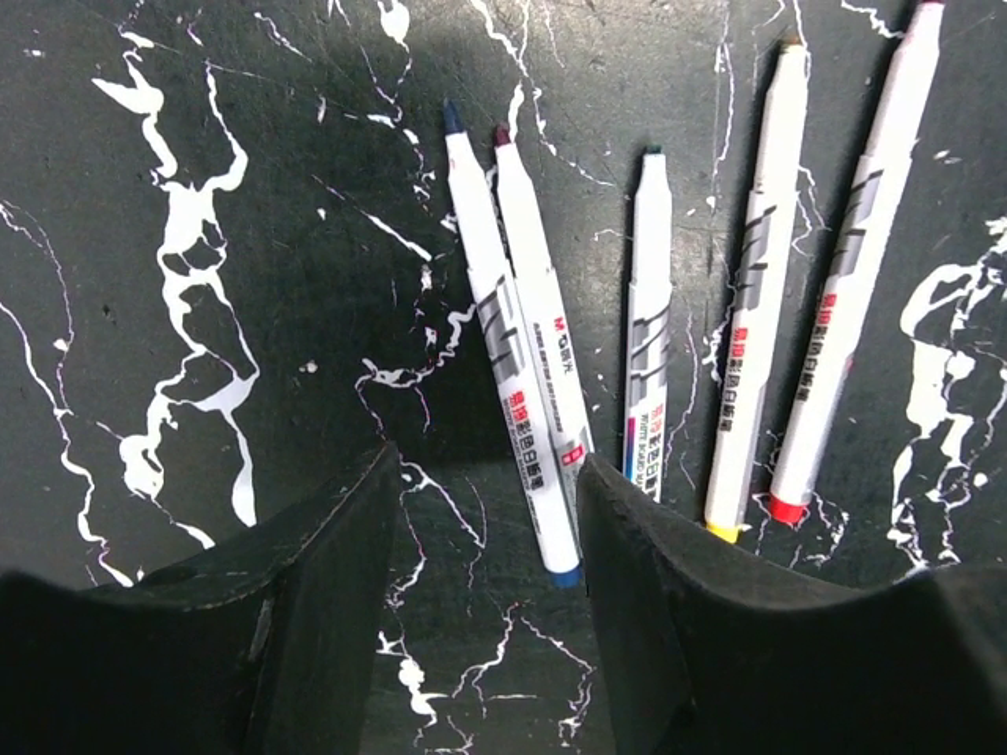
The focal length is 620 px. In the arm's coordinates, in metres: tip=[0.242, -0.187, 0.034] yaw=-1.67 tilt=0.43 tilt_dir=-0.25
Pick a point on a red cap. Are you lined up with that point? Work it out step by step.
Red cap: pixel (784, 511)
Going straight down, the gripper lands at: (481, 420)
Gap right in the picture ≈ 0.085 m
Gap up in the picture ≈ -0.028 m
Picture right, in the arm's axes = (cos(yaw), sin(yaw)) = (cos(-1.67), sin(-1.67)) = (-0.099, -0.995)
Picture up, in the arm's axes = (-sin(yaw), cos(yaw)) = (0.995, -0.099)
Move = gap right × picture right + gap up × picture up = 0.085 × (-0.099, -0.995) + (-0.028) × (0.995, -0.099) = (-0.036, -0.082) m
Goal = tip + move = (0.242, -0.187) + (-0.036, -0.082) = (0.206, -0.269) m
Distance to move = √((-0.036)² + (-0.082)²) = 0.090 m
Lined up (within 0.02 m)? 0.090 ≥ 0.02, so no
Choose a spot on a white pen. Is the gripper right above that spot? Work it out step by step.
White pen: pixel (883, 169)
Going straight down, the gripper lands at: (481, 420)
Gap right in the picture ≈ 0.089 m
Gap up in the picture ≈ 0.066 m
Picture right, in the arm's axes = (cos(yaw), sin(yaw)) = (cos(-1.67), sin(-1.67)) = (-0.099, -0.995)
Picture up, in the arm's axes = (-sin(yaw), cos(yaw)) = (0.995, -0.099)
Move = gap right × picture right + gap up × picture up = 0.089 × (-0.099, -0.995) + 0.066 × (0.995, -0.099) = (0.057, -0.095) m
Goal = tip + move = (0.242, -0.187) + (0.057, -0.095) = (0.299, -0.282) m
Distance to move = √(0.057² + (-0.095)²) = 0.111 m
Lined up (within 0.02 m)? 0.111 ≥ 0.02, so no
